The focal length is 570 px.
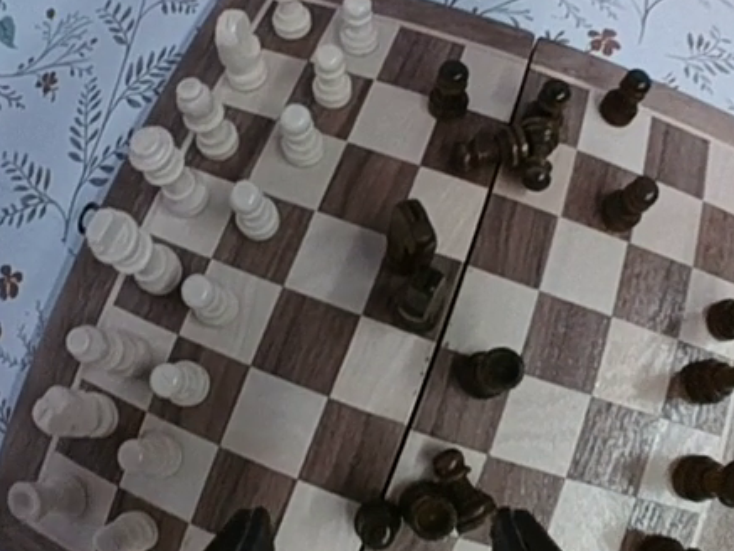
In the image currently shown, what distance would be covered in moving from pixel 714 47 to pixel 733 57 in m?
0.012

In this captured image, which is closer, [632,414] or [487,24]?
[632,414]

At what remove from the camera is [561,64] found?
224mm

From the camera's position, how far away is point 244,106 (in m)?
0.222

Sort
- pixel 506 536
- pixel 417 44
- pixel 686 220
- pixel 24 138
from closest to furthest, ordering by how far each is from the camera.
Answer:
pixel 506 536
pixel 686 220
pixel 417 44
pixel 24 138

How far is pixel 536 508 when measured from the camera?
182mm

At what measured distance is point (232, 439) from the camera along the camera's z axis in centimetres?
19.0

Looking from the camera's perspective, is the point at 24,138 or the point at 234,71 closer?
the point at 234,71

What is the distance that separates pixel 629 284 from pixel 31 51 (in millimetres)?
319

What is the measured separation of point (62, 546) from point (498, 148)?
223mm

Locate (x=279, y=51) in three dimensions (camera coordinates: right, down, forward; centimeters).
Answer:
(-3.8, -9.5, 22.9)

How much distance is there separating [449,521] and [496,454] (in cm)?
4.1

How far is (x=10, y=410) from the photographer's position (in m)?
0.217

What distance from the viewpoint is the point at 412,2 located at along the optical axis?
0.233 meters

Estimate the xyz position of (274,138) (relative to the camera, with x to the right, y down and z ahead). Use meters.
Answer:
(-0.036, -0.053, 0.218)

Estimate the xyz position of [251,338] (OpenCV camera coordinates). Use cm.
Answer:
(-4.1, 2.2, 19.9)

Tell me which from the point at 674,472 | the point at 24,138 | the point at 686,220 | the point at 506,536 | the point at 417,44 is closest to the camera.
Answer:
the point at 506,536

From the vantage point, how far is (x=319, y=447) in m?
0.189

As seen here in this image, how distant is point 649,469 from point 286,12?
0.228 m

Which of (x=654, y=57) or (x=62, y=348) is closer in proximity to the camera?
(x=62, y=348)

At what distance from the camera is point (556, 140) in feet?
0.660

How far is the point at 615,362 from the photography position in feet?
0.636

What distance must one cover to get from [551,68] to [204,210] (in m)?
0.155
